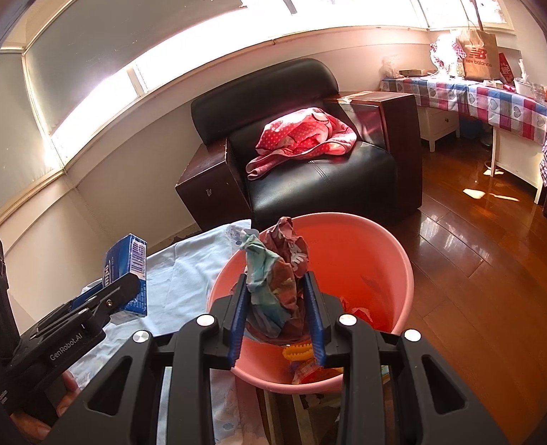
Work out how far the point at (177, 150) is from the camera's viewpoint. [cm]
118.7 cm.
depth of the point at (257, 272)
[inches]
4.2 in.
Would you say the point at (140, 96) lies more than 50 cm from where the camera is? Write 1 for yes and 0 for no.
1
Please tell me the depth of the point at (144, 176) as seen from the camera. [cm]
119.9 cm.
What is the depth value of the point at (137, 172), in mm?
1174 mm.
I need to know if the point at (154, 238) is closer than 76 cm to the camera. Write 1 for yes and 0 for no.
0
